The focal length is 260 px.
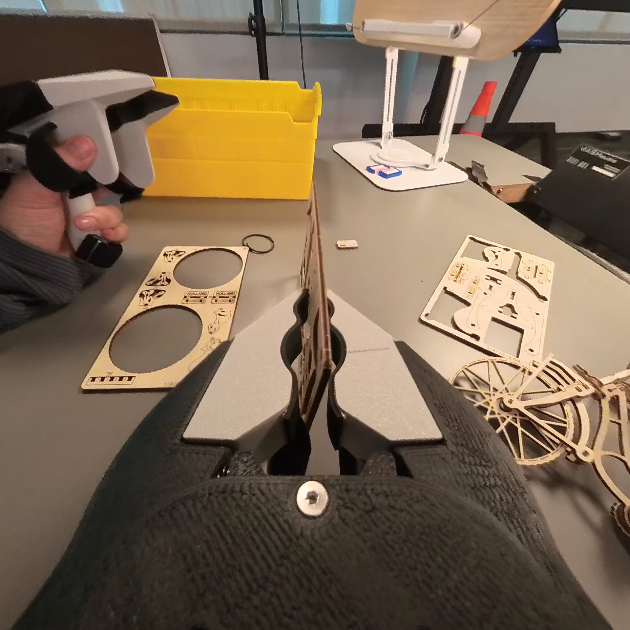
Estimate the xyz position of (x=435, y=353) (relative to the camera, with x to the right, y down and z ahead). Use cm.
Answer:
(9.4, 3.0, 20.6)

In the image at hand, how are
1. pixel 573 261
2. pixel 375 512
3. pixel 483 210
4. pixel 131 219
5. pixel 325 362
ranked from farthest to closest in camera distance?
pixel 483 210 > pixel 131 219 > pixel 573 261 > pixel 325 362 > pixel 375 512

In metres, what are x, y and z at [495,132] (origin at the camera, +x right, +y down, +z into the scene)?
(0.974, -0.988, 1.428)

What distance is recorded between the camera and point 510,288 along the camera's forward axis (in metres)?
0.254

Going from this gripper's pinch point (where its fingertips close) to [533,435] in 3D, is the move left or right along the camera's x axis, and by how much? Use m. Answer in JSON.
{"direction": "right", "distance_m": 0.131}

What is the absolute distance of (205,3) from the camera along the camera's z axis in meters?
1.843

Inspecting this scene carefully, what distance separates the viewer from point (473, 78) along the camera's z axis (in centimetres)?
217.8

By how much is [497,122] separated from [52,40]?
2.763m

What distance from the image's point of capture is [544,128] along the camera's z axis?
1492mm

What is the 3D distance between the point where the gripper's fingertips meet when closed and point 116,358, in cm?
15.8

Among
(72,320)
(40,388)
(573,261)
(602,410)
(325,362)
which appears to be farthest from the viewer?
(573,261)

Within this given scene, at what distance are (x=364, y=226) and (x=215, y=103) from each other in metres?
0.350

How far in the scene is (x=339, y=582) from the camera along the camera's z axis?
41 millimetres

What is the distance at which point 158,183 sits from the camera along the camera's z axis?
1.159 ft

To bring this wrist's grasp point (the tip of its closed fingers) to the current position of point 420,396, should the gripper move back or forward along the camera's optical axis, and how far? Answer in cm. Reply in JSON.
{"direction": "back", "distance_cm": 7.8}

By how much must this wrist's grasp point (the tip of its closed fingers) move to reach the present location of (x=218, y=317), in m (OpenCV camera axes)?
(-0.081, 0.016, 0.067)

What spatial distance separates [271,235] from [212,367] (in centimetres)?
25.2

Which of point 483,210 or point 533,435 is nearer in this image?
point 533,435

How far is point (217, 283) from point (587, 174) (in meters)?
0.538

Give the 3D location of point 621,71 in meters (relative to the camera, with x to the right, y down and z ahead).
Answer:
(3.103, -2.466, 2.672)

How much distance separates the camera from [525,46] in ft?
3.449

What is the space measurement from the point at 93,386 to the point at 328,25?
2.956 m

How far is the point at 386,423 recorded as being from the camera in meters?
0.068

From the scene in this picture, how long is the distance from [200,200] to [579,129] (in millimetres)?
4582

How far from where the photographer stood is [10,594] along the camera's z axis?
115 mm

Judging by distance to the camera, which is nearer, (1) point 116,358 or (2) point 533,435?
(2) point 533,435

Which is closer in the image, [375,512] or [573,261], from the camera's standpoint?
[375,512]
